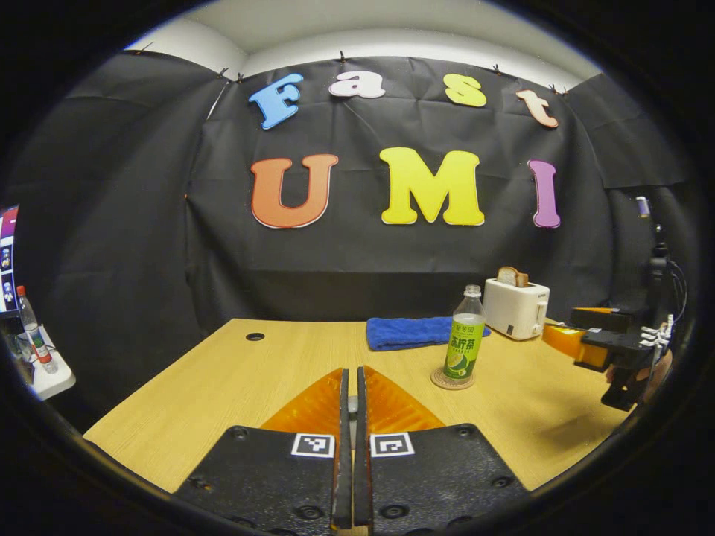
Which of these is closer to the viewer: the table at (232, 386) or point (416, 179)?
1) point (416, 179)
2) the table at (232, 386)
2
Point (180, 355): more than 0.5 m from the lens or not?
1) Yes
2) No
1
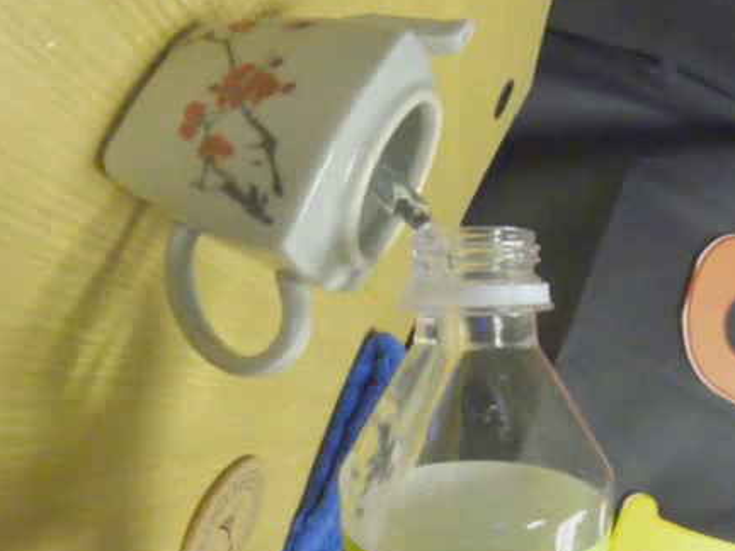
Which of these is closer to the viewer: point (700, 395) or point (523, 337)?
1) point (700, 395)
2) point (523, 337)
2
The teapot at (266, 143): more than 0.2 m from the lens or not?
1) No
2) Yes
1
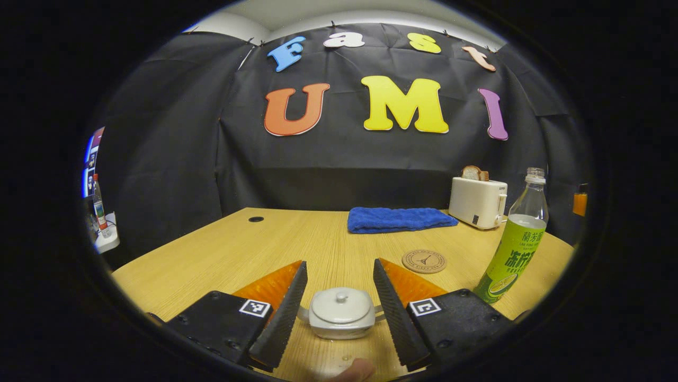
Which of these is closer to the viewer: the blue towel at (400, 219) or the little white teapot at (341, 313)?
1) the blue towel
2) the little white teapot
2
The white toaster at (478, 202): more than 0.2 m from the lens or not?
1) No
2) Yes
2
